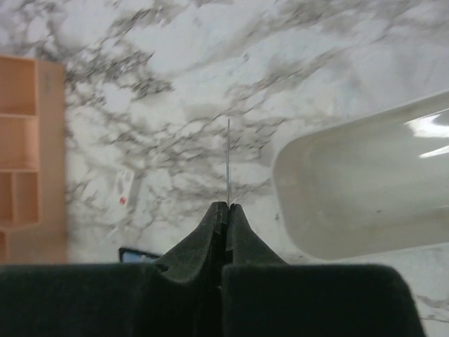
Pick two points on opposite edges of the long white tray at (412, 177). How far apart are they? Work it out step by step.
Physical span ≈ 12.7 cm
Opposite edges: (401, 105), (427, 244)
Apparent span = √((427 - 401)² + (244 - 105)²) = 141 px
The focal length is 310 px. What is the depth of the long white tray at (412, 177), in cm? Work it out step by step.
Distance from the camera = focal length · physical span / apparent span = 310 · 12.7 / 141 = 27.9 cm
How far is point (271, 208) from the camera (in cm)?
33.5
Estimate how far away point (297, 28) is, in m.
0.302
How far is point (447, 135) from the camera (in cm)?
25.6
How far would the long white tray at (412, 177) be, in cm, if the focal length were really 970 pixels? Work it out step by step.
Distance from the camera = focal length · physical span / apparent span = 970 · 12.7 / 141 = 87.4 cm
